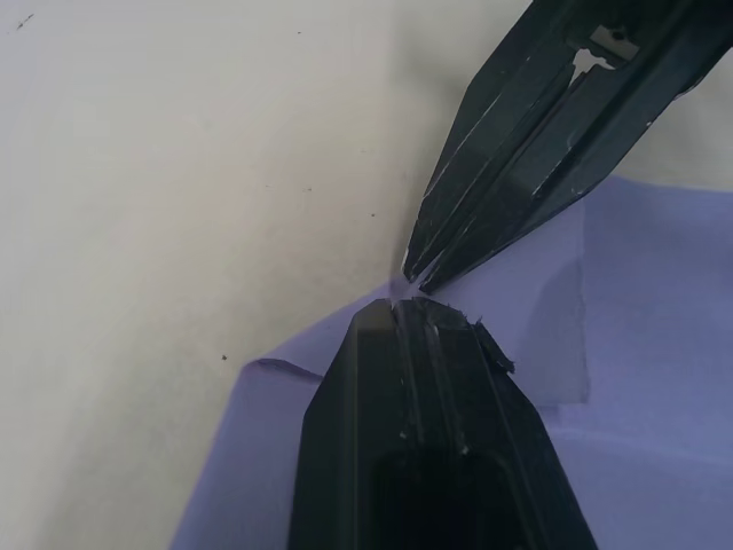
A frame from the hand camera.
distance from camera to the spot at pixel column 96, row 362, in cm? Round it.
10
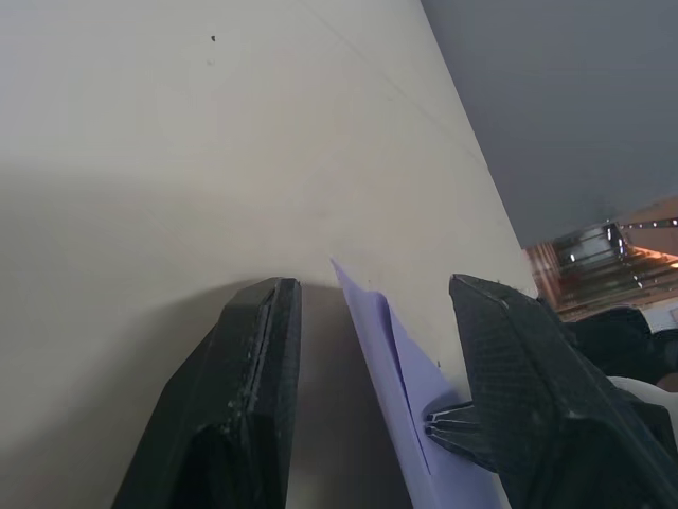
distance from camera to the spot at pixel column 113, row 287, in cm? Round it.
8
